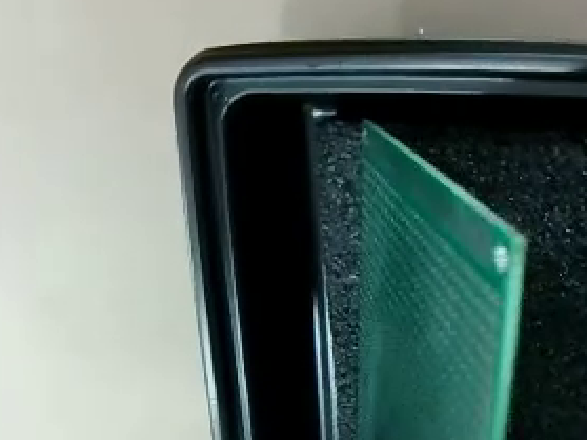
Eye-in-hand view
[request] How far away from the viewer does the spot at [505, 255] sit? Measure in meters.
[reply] 0.083 meters.
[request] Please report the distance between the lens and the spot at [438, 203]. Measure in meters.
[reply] 0.106 meters.
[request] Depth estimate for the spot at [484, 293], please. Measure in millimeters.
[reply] 89 millimeters.
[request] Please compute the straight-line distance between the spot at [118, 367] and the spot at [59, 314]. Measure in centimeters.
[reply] 2.6 centimeters.
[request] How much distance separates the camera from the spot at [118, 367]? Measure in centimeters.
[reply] 22.2 centimeters.
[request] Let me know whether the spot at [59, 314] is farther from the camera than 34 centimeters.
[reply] No.
